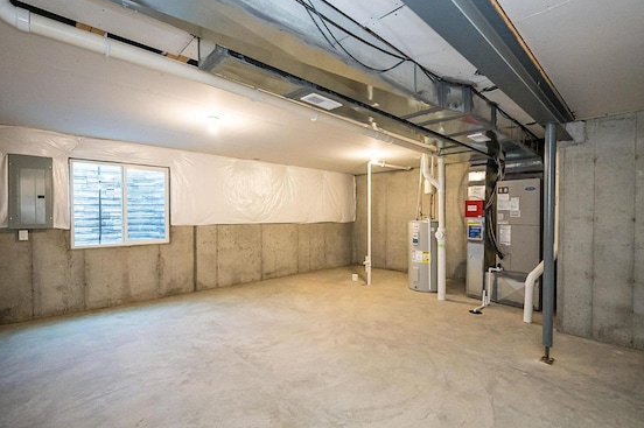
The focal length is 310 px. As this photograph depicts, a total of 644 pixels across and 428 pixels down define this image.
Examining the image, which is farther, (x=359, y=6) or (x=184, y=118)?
(x=184, y=118)

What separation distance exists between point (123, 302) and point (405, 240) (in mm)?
4968

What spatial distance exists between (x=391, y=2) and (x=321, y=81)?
0.60 m

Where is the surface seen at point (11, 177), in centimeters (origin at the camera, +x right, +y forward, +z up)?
(-350, 368, 42)

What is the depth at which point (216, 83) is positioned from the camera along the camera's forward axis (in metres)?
2.06

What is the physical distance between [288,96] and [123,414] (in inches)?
91.0

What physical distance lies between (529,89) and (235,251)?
4863 millimetres

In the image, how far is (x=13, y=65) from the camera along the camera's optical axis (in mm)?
2068

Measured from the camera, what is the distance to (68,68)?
6.84 ft

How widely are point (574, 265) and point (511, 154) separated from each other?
5.52 ft

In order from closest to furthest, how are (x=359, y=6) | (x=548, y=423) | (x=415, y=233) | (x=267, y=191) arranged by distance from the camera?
(x=359, y=6)
(x=548, y=423)
(x=415, y=233)
(x=267, y=191)

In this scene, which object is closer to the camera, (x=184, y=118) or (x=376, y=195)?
(x=184, y=118)

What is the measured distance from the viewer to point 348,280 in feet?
19.0

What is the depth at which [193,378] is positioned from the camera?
252 centimetres

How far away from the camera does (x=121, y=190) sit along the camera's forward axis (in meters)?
4.46

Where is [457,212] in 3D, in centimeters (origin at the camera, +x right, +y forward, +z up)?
(245, 550, 3)

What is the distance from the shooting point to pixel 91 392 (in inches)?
93.3

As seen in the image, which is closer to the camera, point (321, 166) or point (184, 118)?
point (184, 118)

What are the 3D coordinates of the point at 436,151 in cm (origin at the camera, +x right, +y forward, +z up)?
(159, 421, 88)

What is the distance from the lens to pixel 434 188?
5202 millimetres

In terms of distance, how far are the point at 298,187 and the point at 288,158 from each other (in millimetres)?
1101

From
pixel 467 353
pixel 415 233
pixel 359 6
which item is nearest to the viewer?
pixel 359 6

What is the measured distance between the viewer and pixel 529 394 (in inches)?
85.4
